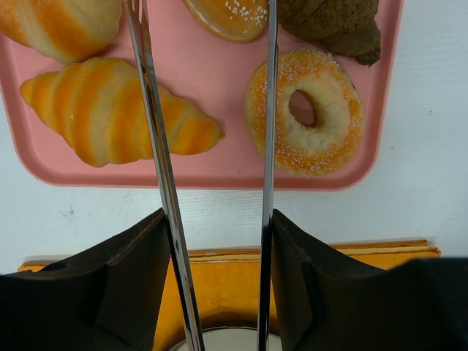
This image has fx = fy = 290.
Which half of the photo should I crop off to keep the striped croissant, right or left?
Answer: right
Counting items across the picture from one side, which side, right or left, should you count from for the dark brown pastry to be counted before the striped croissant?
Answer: right
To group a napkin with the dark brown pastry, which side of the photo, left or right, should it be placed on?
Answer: right
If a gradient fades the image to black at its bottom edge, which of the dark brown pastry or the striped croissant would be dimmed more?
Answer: the striped croissant
